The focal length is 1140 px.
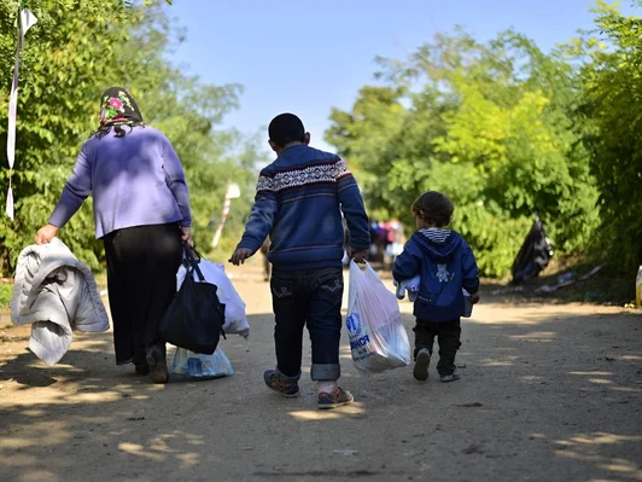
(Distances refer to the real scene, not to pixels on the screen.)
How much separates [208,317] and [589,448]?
299 cm

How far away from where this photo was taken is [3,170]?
13859 mm

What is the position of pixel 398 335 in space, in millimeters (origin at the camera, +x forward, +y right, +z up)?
(7505, 511, -618)

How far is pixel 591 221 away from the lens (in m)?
20.2

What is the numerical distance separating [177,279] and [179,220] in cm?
49

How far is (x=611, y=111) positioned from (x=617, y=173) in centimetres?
101

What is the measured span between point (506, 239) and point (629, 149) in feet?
22.5

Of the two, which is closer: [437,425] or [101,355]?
[437,425]

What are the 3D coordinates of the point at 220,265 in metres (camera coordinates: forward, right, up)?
(8.46, -0.75, -0.18)

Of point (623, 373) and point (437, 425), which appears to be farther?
point (623, 373)

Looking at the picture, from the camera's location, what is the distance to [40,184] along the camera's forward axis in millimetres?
14758

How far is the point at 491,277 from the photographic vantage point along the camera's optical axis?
886 inches

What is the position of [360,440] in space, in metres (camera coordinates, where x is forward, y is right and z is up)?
(5.93, 0.20, -1.03)

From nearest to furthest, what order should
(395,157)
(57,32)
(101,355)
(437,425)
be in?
(437,425) → (101,355) → (57,32) → (395,157)

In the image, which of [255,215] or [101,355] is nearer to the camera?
[255,215]

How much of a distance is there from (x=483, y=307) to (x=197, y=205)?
14.3 m

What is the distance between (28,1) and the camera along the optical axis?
10.4 meters

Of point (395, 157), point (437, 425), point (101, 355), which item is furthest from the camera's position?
point (395, 157)

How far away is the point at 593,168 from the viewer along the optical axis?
15805 millimetres

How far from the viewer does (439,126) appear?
29.2m

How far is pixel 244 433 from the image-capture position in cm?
620

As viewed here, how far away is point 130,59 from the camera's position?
19.1m

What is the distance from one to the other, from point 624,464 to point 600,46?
12.9m
